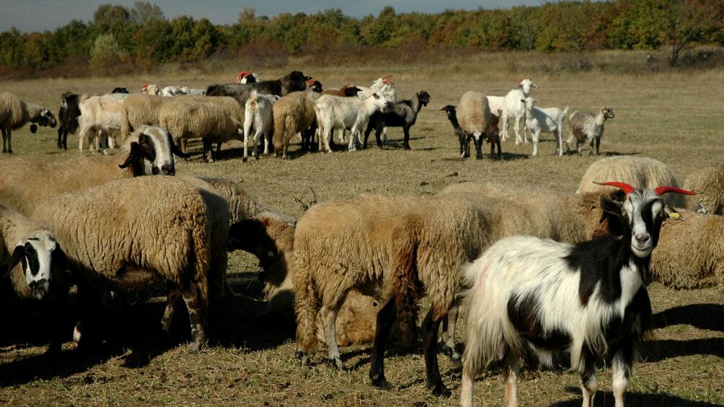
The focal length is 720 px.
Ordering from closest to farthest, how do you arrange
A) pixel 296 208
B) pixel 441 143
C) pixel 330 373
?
pixel 330 373
pixel 296 208
pixel 441 143

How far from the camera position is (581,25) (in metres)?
61.8

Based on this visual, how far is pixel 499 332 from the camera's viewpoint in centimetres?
525

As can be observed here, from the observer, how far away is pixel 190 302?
708 centimetres

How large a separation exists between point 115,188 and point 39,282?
4.07 feet

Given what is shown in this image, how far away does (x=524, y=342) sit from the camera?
17.1 feet

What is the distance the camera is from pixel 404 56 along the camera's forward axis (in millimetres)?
60000

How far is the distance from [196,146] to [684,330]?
1733cm

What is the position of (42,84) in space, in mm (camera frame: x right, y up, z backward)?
(-20928, 7763, -47438)

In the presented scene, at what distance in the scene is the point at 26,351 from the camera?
721cm

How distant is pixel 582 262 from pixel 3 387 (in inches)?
194

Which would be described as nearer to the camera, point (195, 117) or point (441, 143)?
point (195, 117)

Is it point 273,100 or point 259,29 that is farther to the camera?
point 259,29

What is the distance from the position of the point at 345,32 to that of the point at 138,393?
7109cm

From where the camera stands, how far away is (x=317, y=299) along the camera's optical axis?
6.82m

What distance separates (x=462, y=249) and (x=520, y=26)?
6519cm

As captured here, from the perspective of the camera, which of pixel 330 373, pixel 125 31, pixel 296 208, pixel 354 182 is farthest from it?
pixel 125 31

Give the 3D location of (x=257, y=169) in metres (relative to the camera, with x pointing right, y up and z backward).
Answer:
(-2.55, 0.82, -17.62)

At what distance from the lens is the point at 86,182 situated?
887 centimetres

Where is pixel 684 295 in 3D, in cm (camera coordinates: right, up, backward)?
(398, -113, -894)

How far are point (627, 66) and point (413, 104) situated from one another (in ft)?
106

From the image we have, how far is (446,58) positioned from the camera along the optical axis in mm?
57250

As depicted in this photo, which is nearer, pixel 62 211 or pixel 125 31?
pixel 62 211
